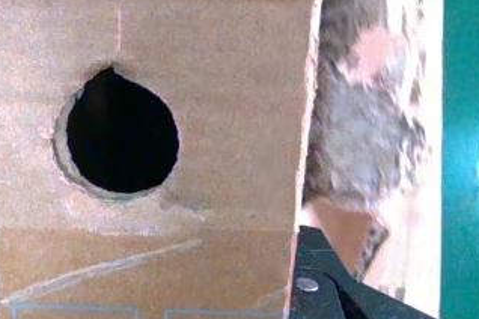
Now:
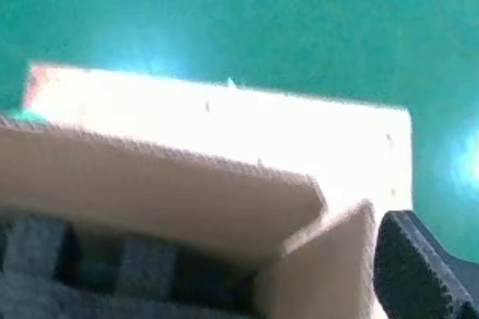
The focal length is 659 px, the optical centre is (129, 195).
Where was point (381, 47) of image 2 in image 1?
out of view
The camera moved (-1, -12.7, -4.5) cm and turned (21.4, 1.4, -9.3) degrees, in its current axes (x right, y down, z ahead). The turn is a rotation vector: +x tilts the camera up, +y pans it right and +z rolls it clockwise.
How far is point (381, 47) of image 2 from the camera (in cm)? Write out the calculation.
Same point in image 1: out of view, so can't triangulate
Depth by eye ≈ 51.7 cm
